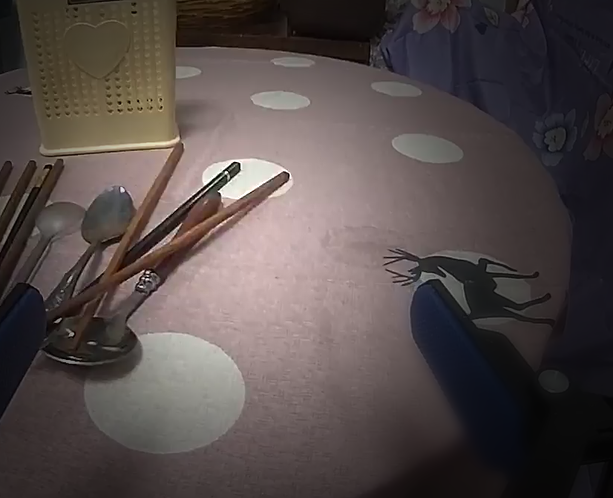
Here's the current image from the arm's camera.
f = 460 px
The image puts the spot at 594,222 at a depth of 27.8 inches.
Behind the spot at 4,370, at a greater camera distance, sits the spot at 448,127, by 16.0 inches.
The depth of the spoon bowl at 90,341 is 7.7 inches.
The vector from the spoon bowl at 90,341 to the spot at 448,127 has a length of 16.9 inches.
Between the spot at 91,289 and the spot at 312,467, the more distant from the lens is the spot at 91,289.
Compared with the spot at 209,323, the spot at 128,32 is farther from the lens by 3.6 inches.
